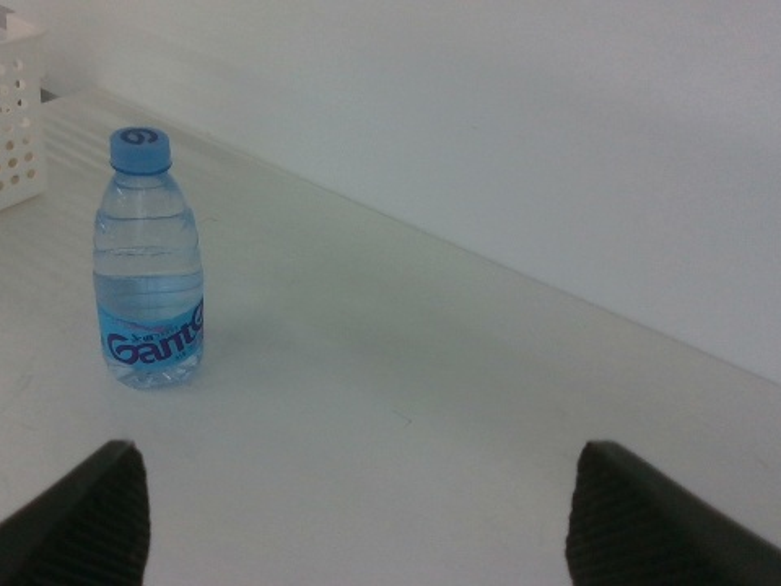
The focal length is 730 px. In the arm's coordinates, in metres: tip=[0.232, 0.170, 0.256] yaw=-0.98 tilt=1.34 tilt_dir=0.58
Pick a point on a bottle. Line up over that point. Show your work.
Bottle: pixel (148, 267)
Going straight down, the gripper lands: below the image
Offset right in the image ~ -0.097 m
Offset up in the image ~ 0.271 m
Image right, in the arm's axes = (cos(yaw), sin(yaw)) = (cos(-0.98), sin(-0.98)) = (0.557, -0.830)
Image up, in the arm's axes = (-sin(yaw), cos(yaw)) = (0.830, 0.557)
Move = offset right * image right + offset up * image up = -0.097 * (0.557, -0.830) + 0.271 * (0.830, 0.557) = (0.171, 0.231) m
New position = tip + move = (0.232, 0.170) + (0.171, 0.231) = (0.403, 0.401) m
Distance to move = sqrt(0.171**2 + 0.231**2) = 0.287 m
Already lined up (within 0.02 m)? 0.287 >= 0.02, so no
